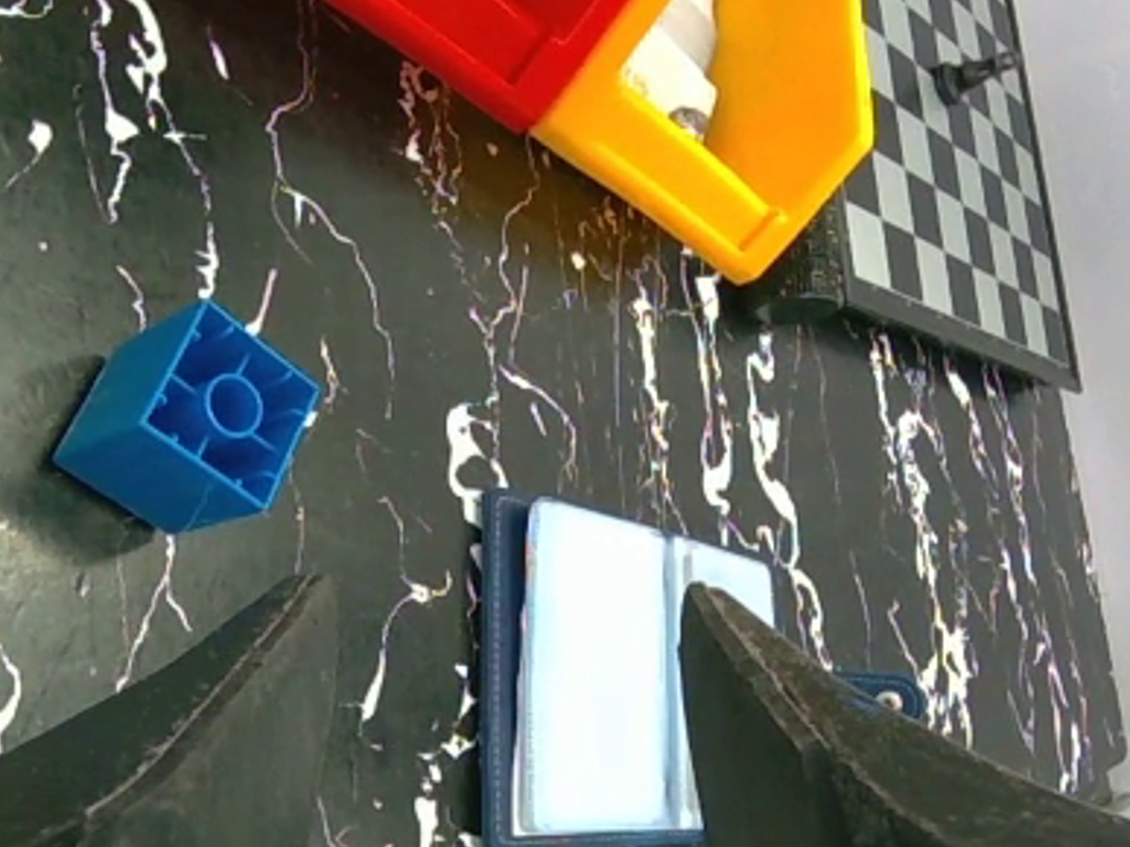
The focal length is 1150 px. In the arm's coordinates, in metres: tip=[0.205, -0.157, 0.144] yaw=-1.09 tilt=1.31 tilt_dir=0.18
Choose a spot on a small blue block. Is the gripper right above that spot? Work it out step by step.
Small blue block: at (185, 430)
Where the gripper would land: (35, 684)
Offset right in the image ~ 0.007 m
Offset up in the image ~ 0.048 m
Image right, in the arm's axes = (cos(yaw), sin(yaw)) = (cos(-1.09), sin(-1.09)) = (0.462, -0.887)
Image up, in the arm's axes = (-sin(yaw), cos(yaw)) = (0.887, 0.462)
Move = offset right * image right + offset up * image up = 0.007 * (0.462, -0.887) + 0.048 * (0.887, 0.462) = (0.046, 0.016) m
New position = tip + move = (0.205, -0.157) + (0.046, 0.016) = (0.251, -0.141) m
Distance to move = sqrt(0.046**2 + 0.016**2) = 0.049 m
Lined up (within 0.02 m)? 0.049 >= 0.02, so no
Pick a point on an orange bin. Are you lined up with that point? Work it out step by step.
Orange bin: at (737, 191)
Where the gripper would land: (35, 684)
Offset right in the image ~ 0.199 m
Offset up in the image ~ 0.182 m
Image right, in the arm's axes = (cos(yaw), sin(yaw)) = (cos(-1.09), sin(-1.09)) = (0.462, -0.887)
Image up, in the arm's axes = (-sin(yaw), cos(yaw)) = (0.887, 0.462)
Move = offset right * image right + offset up * image up = 0.199 * (0.462, -0.887) + 0.182 * (0.887, 0.462) = (0.253, -0.092) m
New position = tip + move = (0.205, -0.157) + (0.253, -0.092) = (0.458, -0.249) m
Distance to move = sqrt(0.253**2 + (-0.092)**2) = 0.269 m
Lined up (within 0.02 m)? 0.269 >= 0.02, so no
